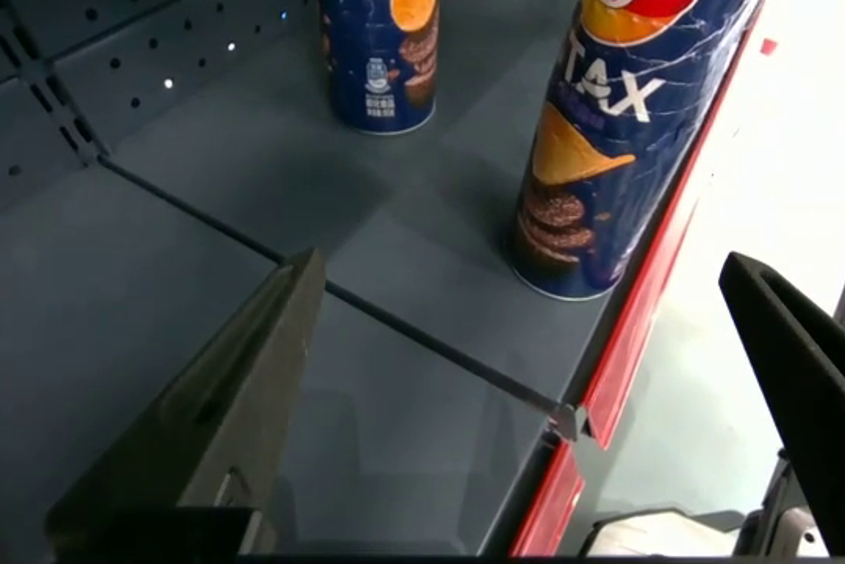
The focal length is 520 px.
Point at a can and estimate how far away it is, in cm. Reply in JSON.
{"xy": [650, 47], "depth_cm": 15.3}
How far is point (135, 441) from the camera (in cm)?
7.2
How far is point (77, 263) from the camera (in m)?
0.244
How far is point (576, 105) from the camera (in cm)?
18.2
